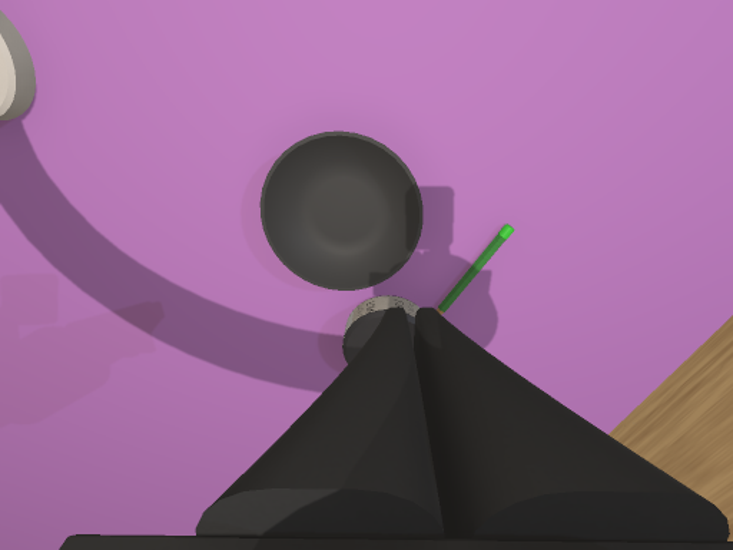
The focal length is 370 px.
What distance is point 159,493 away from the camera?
51.0 cm

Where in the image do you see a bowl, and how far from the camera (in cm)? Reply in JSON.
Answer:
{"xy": [341, 211], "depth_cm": 31.6}

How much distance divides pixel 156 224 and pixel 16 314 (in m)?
0.208

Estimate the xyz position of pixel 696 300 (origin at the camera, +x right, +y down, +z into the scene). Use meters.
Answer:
(0.302, 0.023, 0.336)

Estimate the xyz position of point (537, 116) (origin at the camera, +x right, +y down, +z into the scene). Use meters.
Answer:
(0.130, -0.120, 0.279)

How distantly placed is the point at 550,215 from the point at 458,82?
133 millimetres

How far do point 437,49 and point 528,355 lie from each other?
0.956 feet

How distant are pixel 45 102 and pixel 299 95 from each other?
20.8 cm

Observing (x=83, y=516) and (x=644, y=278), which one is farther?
(x=83, y=516)

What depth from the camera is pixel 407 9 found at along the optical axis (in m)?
0.255

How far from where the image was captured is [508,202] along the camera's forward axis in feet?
1.010

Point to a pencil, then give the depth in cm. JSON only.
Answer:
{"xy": [476, 268], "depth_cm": 32.6}

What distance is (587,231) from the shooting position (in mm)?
314

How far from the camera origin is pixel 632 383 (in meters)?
0.381

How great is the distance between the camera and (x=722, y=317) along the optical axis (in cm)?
34.2

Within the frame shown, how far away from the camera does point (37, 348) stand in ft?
1.342

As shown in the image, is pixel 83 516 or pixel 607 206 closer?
pixel 607 206

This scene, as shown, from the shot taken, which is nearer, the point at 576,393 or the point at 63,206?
the point at 63,206

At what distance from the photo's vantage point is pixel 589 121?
27.8 cm
